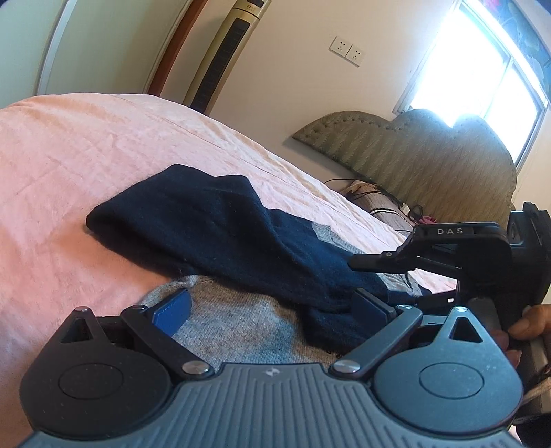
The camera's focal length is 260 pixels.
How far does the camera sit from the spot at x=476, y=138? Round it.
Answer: That's 106cm.
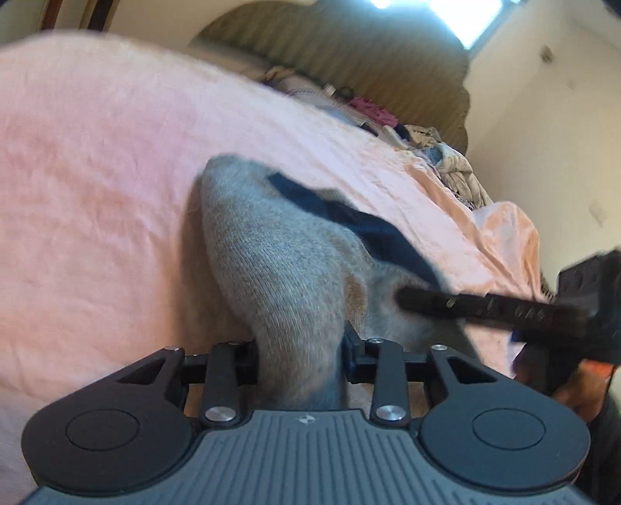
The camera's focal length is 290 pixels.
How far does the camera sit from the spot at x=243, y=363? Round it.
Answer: That's 9cm.
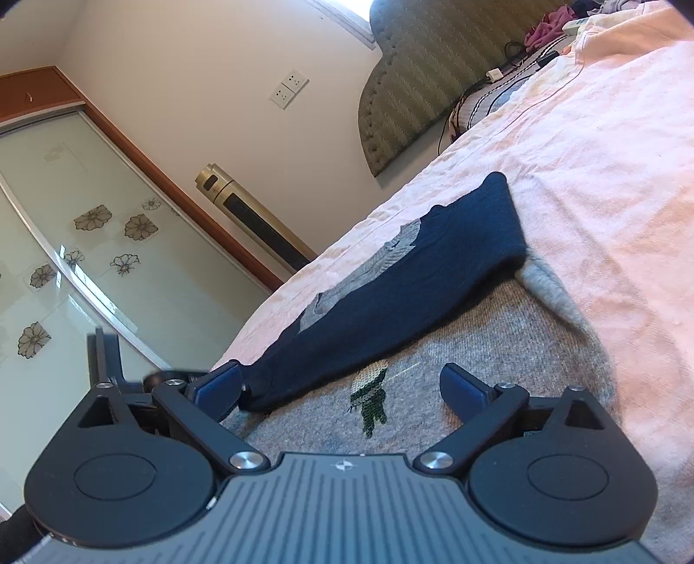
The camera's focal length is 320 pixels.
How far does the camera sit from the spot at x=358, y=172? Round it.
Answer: That's 127cm.
